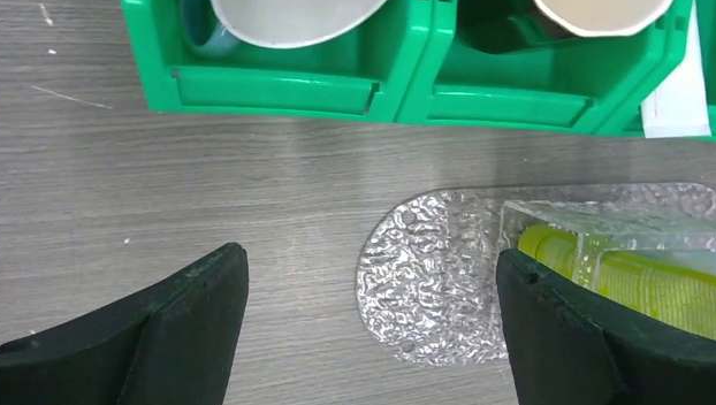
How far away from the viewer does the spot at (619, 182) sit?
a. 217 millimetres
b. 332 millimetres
b
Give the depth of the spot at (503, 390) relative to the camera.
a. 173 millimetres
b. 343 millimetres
b
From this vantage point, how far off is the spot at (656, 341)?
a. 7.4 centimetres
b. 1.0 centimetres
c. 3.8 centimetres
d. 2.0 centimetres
a
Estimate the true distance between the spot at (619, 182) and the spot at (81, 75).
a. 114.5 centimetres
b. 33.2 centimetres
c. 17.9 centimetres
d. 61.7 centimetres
b
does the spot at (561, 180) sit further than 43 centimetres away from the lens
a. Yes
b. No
b
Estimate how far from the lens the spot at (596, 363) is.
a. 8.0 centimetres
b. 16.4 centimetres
a
